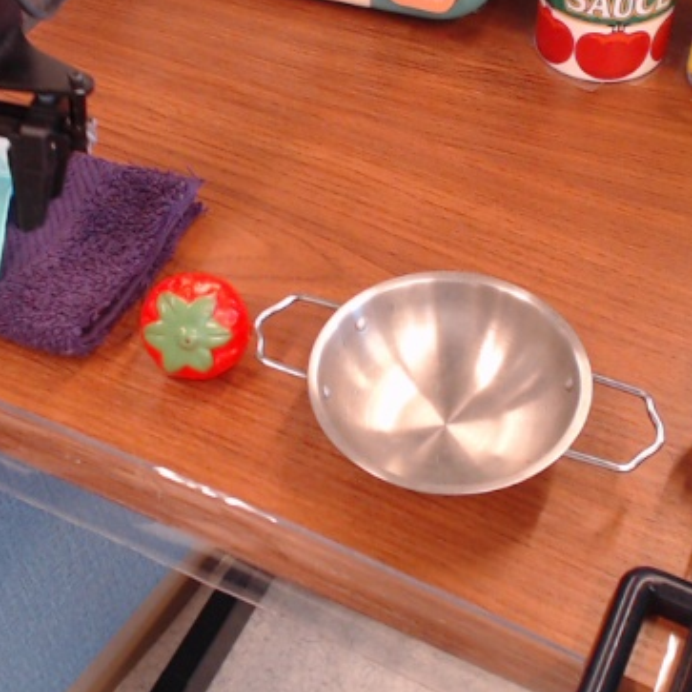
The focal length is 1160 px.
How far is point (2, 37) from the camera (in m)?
0.424
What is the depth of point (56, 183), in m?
0.460
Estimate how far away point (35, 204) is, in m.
0.438
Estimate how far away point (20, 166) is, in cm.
42.6
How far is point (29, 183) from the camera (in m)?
0.431
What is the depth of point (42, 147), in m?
0.419
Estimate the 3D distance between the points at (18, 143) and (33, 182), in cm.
1.7
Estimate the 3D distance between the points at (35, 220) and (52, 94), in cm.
5.6
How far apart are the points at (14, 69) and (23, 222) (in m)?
0.062
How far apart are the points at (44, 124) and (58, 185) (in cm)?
4.7
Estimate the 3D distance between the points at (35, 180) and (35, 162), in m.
0.008
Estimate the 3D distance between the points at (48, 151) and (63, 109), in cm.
1.8
